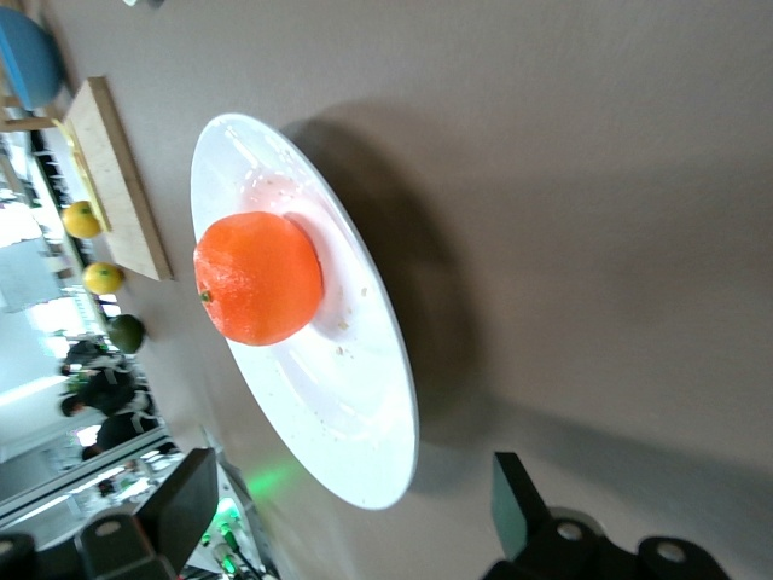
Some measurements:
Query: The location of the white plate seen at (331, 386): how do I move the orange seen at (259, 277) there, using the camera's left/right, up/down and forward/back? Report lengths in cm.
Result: 2.7 cm right, then 6.5 cm down, then 6.4 cm forward
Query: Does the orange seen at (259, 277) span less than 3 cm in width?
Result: No
